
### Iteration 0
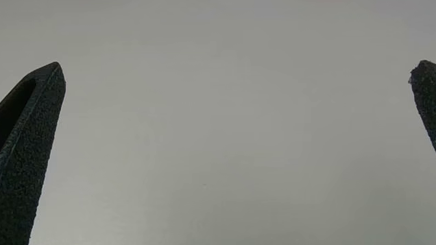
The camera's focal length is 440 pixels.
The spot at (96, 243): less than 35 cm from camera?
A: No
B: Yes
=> B
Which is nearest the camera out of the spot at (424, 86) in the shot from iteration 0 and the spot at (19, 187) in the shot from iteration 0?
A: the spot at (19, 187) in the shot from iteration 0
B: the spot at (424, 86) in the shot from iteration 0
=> A

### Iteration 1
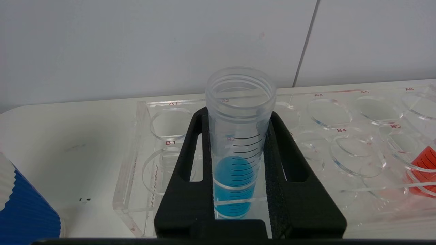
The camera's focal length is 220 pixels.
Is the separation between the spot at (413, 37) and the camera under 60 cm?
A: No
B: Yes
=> B

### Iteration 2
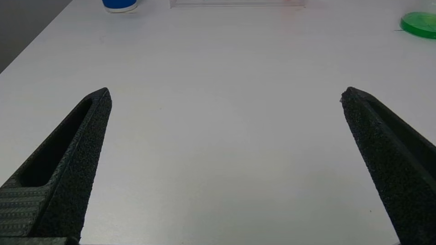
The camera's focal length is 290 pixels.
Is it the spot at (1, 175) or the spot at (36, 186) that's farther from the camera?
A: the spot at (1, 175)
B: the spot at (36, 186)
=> A
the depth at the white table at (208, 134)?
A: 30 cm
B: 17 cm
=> A
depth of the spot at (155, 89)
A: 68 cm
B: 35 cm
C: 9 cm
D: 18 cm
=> B
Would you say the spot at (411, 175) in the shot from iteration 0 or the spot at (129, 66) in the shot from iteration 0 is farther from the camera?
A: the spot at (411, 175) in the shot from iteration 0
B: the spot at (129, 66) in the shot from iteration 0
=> B
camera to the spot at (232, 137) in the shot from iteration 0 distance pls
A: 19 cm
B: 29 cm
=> B
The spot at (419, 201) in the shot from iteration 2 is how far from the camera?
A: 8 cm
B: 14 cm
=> A
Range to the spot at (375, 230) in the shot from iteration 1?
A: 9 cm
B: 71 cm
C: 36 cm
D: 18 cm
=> D
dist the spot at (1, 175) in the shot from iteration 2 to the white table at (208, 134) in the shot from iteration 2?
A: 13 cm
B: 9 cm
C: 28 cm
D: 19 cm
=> D
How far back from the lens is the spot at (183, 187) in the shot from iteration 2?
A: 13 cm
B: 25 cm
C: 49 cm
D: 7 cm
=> B
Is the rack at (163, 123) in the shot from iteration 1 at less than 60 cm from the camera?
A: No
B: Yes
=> B
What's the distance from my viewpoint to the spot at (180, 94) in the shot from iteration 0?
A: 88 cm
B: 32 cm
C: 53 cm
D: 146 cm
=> B
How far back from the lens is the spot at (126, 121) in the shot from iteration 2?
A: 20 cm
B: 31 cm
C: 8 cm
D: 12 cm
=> B
